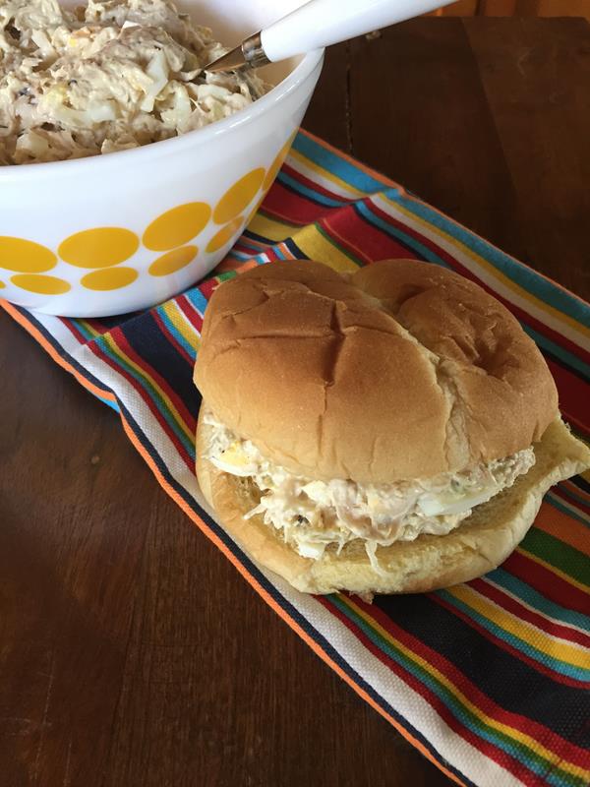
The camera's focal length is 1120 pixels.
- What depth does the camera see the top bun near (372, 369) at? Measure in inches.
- Around 12.6 in.
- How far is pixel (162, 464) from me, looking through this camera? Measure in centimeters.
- Around 36.7 cm.
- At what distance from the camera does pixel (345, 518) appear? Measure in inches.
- Around 12.9 in.
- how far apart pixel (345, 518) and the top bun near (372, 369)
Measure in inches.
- Around 1.8 in.
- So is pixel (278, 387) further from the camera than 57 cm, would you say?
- No.
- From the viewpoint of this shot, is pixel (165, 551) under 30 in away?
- Yes.
